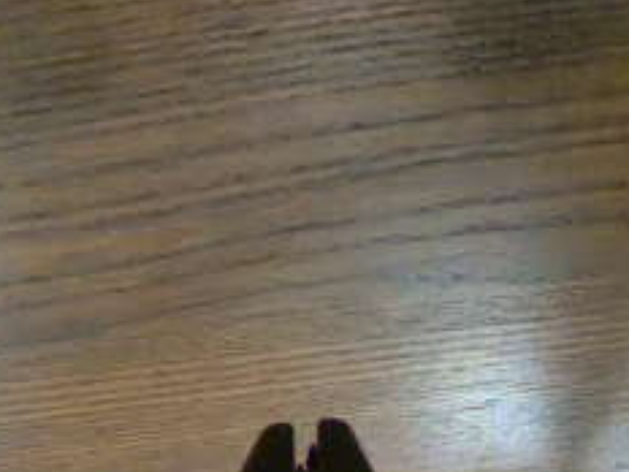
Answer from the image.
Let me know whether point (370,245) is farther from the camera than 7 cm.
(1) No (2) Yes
(2) Yes
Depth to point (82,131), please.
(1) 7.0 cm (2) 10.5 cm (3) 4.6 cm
(2) 10.5 cm
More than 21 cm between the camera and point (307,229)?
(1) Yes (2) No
(2) No
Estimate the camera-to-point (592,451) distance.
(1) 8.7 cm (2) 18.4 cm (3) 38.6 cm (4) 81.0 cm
(2) 18.4 cm
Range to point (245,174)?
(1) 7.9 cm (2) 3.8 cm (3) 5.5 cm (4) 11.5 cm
(4) 11.5 cm
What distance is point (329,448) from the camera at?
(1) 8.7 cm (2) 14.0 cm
(1) 8.7 cm
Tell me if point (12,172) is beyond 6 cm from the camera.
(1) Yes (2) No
(1) Yes
